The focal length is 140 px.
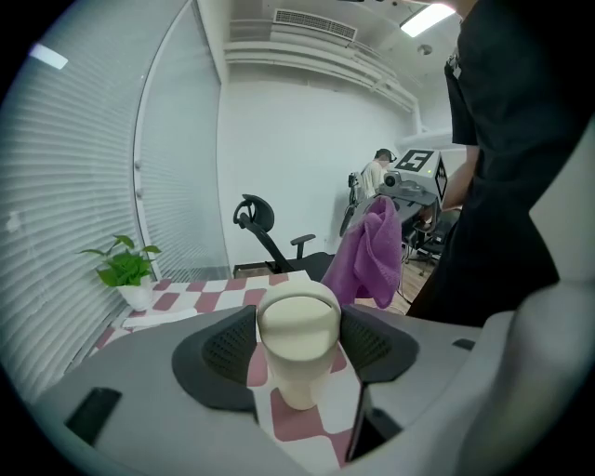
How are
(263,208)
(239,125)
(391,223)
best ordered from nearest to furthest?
(391,223) < (263,208) < (239,125)

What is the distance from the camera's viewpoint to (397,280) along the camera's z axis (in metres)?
0.13

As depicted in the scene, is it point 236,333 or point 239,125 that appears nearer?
point 236,333

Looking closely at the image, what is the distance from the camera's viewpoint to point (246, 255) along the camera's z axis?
1.63 meters

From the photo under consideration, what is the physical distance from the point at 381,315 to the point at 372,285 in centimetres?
9.4

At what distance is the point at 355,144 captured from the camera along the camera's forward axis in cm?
164.4

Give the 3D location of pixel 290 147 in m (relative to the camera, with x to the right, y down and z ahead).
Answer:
(-0.091, -1.037, 1.453)

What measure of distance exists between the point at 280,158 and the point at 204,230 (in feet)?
3.62

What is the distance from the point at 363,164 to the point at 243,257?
2079 mm

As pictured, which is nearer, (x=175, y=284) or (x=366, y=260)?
(x=366, y=260)

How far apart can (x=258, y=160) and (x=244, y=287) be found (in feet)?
4.73

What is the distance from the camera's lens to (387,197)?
166 millimetres

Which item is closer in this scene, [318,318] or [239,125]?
[318,318]

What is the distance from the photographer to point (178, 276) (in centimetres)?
59.5

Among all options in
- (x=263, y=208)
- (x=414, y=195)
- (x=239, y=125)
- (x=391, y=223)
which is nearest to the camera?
(x=391, y=223)

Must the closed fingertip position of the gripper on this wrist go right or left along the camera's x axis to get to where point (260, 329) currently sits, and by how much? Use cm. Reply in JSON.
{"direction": "left", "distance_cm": 3.3}

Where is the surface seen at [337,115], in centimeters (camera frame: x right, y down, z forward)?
(50.1, -158.3, 145.3)

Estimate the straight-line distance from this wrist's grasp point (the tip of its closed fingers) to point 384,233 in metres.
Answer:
0.11

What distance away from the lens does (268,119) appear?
4.223 ft

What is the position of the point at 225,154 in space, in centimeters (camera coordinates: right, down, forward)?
(-78.0, -88.5, 127.7)

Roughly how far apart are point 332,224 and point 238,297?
1.71m

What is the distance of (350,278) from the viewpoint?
169 mm

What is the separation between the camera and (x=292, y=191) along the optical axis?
5.297ft

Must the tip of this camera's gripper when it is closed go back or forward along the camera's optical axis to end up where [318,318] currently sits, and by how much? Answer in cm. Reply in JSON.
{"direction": "back", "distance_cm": 3.2}

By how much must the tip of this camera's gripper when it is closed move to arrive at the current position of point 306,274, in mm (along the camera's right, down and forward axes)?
(20, 77, 368)

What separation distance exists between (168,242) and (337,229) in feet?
6.08

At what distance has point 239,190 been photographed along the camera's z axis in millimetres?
1426
